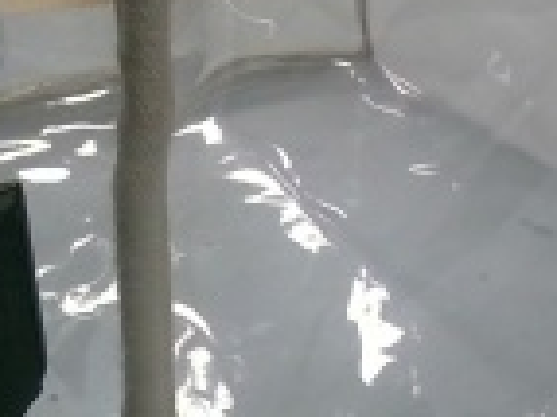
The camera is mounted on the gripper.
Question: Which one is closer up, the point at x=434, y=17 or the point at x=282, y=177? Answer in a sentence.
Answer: Looking at the point at x=434, y=17 and the point at x=282, y=177, the camera sits closer to the point at x=282, y=177.

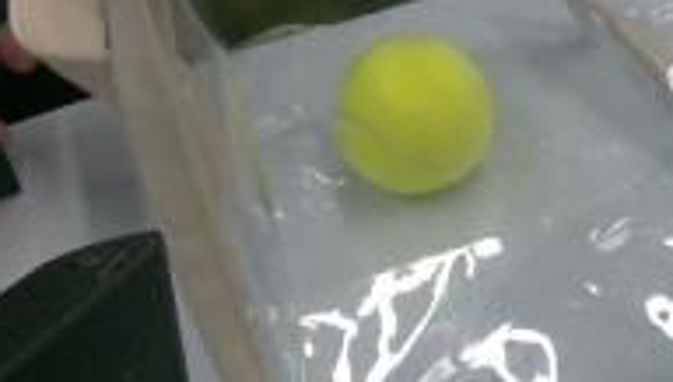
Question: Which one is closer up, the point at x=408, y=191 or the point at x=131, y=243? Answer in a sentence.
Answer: Looking at the point at x=408, y=191 and the point at x=131, y=243, the camera sits closer to the point at x=131, y=243.

